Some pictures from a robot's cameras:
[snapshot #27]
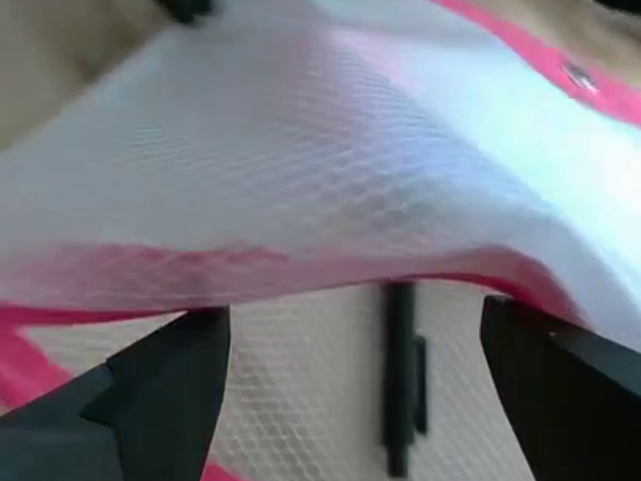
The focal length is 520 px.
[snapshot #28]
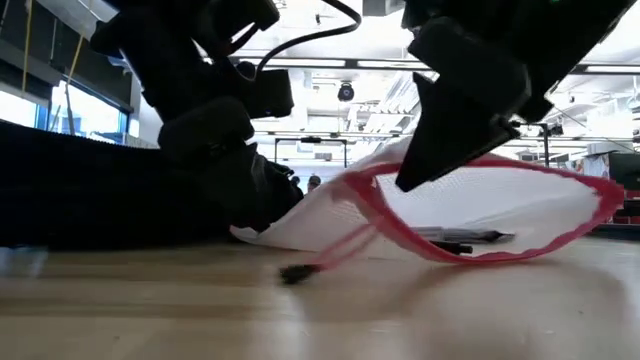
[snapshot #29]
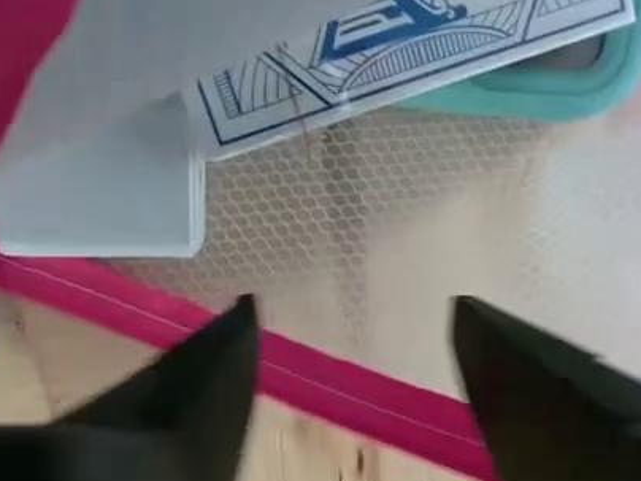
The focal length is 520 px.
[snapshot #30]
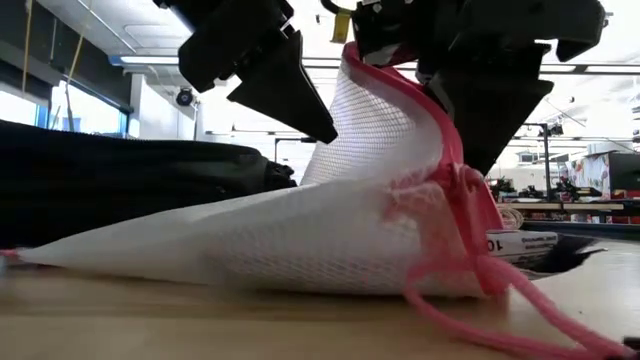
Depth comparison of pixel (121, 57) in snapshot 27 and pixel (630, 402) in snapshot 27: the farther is pixel (121, 57) in snapshot 27.
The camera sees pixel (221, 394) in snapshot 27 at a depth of 9.7cm.
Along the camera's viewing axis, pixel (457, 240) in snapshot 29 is 16.5cm out.
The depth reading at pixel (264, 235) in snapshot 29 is 15.5cm.
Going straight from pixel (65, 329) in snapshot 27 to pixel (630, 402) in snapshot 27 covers 14.6cm.
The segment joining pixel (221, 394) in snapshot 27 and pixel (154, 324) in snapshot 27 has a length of 7.2cm.
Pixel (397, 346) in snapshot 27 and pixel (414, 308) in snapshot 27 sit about 1.6cm from each other.
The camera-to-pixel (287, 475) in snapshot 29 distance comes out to 16.8cm.
